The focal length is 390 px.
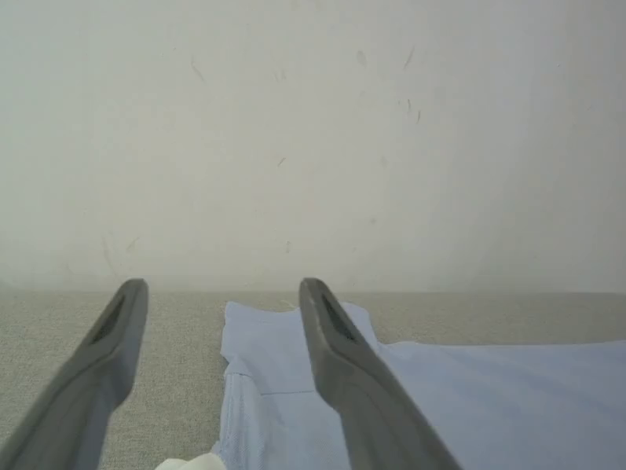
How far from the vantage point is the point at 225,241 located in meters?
0.561

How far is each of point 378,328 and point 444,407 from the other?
0.338 feet

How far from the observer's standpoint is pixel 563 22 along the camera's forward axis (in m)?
0.557

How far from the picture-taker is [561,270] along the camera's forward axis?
0.780 meters

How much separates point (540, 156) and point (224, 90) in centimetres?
48.5

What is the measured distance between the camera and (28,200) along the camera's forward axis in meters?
0.451

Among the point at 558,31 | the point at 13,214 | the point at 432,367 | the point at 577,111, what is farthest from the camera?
the point at 577,111

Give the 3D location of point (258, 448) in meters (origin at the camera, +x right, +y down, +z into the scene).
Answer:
(-0.035, 0.136, 0.243)

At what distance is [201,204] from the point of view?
52.4 cm

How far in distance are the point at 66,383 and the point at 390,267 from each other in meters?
0.628

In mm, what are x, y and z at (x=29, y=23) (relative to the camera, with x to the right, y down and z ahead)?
(-308, -235, 369)

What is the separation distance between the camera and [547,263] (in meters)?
0.761

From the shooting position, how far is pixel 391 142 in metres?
0.564

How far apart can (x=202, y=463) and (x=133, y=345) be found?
0.153 metres

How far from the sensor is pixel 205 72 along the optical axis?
1.475ft

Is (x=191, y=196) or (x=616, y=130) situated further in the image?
(x=616, y=130)

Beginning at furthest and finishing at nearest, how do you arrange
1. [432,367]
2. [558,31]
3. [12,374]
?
[558,31] > [432,367] > [12,374]

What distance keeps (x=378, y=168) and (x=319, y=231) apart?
0.123 m

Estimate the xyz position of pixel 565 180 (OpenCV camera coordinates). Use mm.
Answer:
(391, -86, 684)

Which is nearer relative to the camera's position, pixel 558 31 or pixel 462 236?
pixel 558 31

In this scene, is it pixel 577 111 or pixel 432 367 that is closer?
pixel 432 367

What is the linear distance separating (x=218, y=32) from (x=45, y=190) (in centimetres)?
29.8

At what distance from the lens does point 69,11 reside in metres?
0.378
